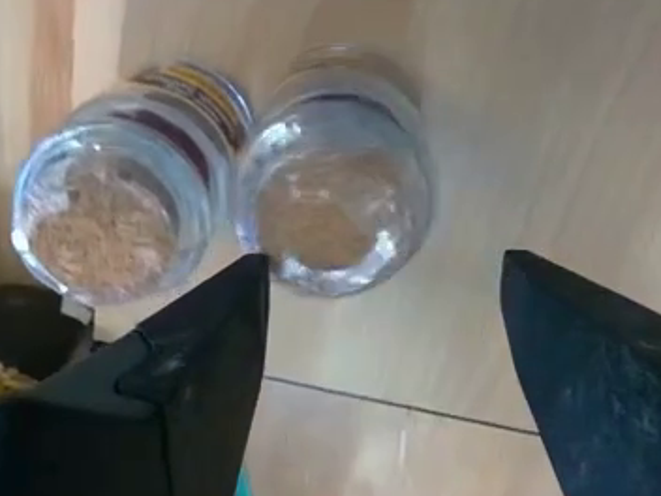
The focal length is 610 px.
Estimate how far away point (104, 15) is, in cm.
19.7
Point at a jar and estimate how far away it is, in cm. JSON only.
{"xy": [124, 179], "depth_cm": 10.8}
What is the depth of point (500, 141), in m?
0.162
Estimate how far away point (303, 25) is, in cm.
15.3
